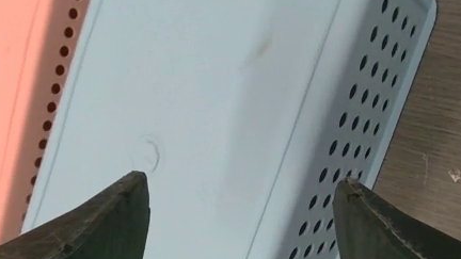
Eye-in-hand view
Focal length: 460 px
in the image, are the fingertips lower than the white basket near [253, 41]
Yes.
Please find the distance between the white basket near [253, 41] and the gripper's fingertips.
Approximately 10.3 cm.
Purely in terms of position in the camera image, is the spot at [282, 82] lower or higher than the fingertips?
Higher.
